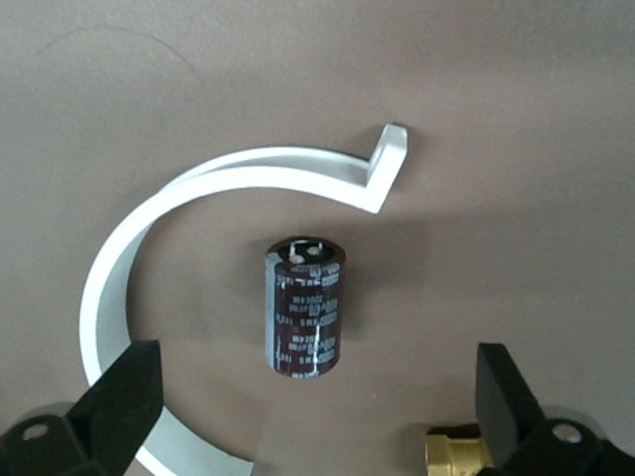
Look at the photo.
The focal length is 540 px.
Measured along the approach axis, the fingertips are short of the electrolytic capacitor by 2.9 cm.
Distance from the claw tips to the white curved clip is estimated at 6.8 cm.
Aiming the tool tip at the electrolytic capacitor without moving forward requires 0.7 cm left and 1.0 cm up.
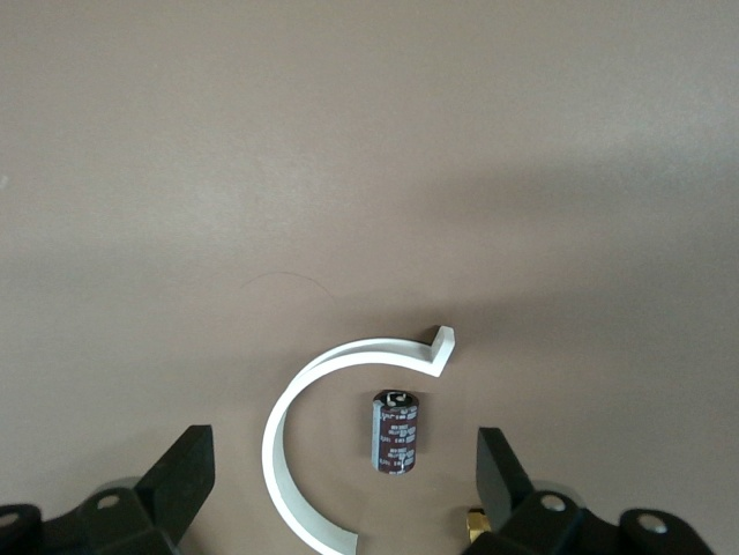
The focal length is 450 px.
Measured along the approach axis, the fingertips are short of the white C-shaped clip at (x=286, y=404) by 12.3 cm.
